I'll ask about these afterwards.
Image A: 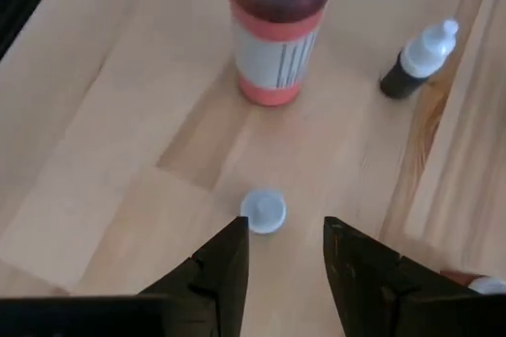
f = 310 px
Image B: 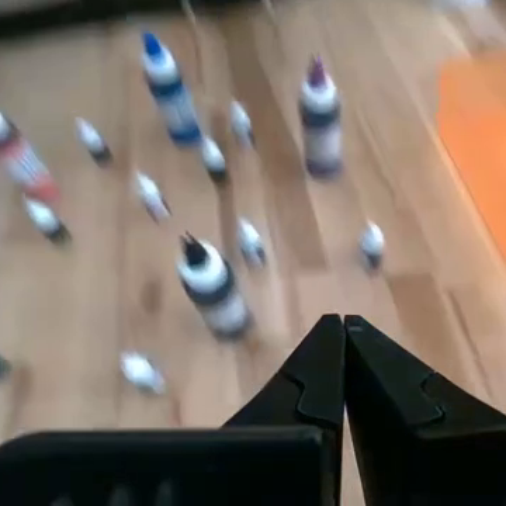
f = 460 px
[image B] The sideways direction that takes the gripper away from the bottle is right.
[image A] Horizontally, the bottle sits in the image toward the right.
